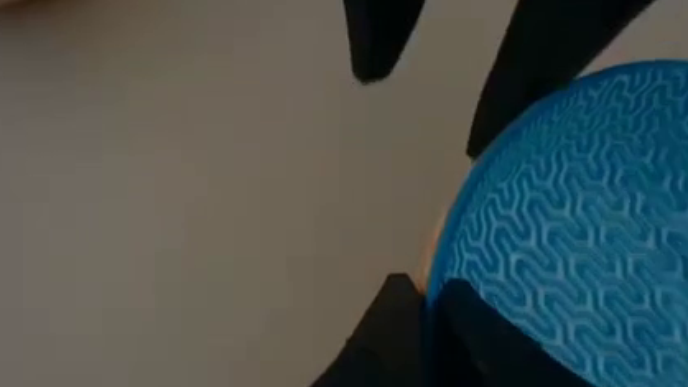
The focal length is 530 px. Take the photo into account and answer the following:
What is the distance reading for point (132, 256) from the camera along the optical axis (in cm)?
27.5

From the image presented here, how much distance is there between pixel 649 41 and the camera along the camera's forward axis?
28.2 cm

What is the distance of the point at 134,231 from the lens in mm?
280

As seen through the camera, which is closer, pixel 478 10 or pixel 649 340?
pixel 649 340

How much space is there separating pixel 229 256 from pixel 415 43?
15.3cm

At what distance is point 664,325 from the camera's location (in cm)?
12.9

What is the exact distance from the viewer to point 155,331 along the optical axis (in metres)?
0.26

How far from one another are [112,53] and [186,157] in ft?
0.27

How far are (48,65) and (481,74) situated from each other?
9.56 inches

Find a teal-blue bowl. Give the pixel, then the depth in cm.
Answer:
(672,242), 13.2 cm

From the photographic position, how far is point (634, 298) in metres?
0.13

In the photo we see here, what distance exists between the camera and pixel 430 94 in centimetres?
28.7

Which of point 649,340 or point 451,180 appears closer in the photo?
point 649,340

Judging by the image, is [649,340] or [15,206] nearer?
[649,340]

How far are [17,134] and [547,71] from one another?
0.963 ft

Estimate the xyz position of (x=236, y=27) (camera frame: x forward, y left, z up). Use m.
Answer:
(0.315, 0.060, 0.095)

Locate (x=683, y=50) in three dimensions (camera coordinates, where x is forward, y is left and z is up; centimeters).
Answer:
(27.9, -18.8, 7.9)

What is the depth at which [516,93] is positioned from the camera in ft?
0.39
